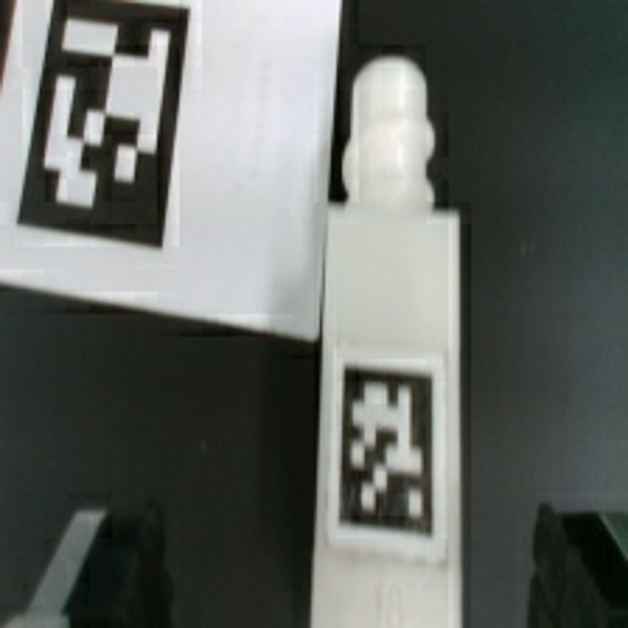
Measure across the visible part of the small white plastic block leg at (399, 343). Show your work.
True span: about 3.0 cm
Opposite edges: (323, 343), (458, 343)
Apparent span = 458 - 323 = 135 px
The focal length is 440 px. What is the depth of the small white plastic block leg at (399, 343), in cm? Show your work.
Distance = focal length * true span / apparent span = 440 * 3.0 / 135 = 9.8 cm
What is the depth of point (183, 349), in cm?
13.1
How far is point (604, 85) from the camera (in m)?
0.136
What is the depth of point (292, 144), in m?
0.139
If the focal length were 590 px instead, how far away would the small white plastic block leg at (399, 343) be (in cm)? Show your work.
Distance = focal length * true span / apparent span = 590 * 3.0 / 135 = 13.1 cm
